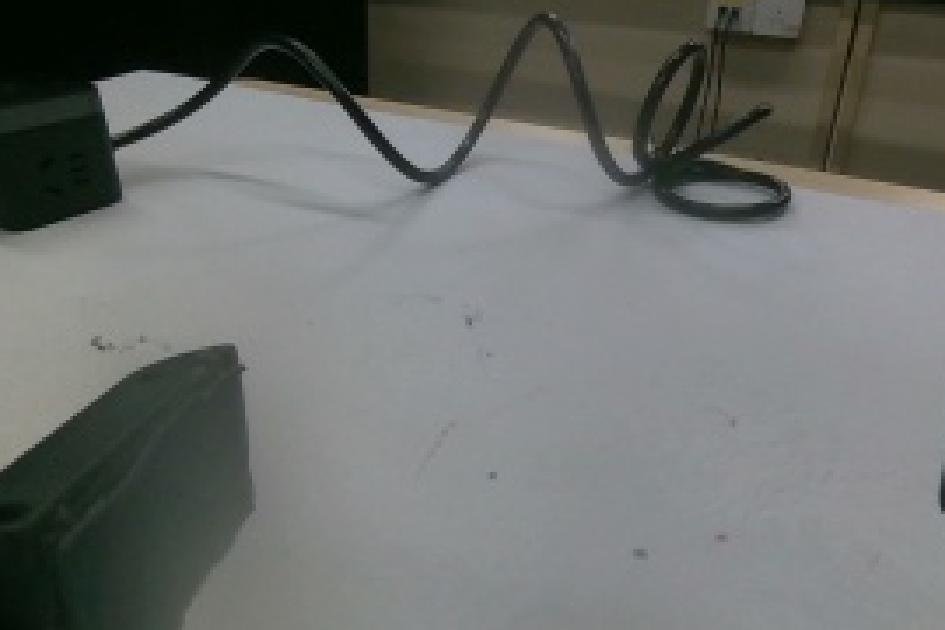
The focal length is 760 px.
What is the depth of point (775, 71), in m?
1.403
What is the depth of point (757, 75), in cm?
142.2
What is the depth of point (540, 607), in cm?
17.3
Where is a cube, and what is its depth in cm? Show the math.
Location: (22, 152)
Edge pixels: (2, 81), (50, 223)
Size in the image = sqrt((50 - 2)**2 + (223 - 81)**2) = 150 px
Actual size ~ 6.5 cm
Depth = focal length * actual size / size in the image = 760 * 6.5 / 150 = 32.9 cm
